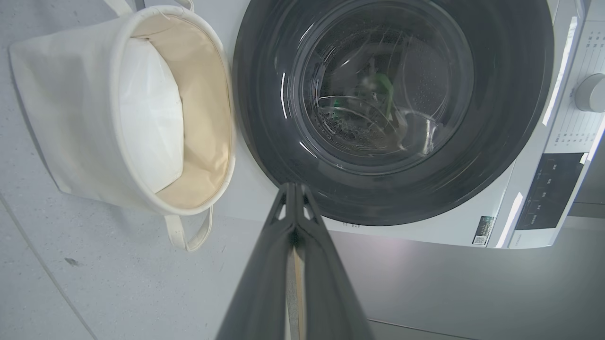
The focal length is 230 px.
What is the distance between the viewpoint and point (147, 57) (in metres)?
0.240

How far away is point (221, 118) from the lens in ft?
1.111

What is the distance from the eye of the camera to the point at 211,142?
35.0 cm

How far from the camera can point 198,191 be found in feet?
1.137

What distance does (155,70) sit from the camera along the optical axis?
0.821 feet

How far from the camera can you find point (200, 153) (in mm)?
354

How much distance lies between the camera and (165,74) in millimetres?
269

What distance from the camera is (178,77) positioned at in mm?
295

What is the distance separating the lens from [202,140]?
0.347 m
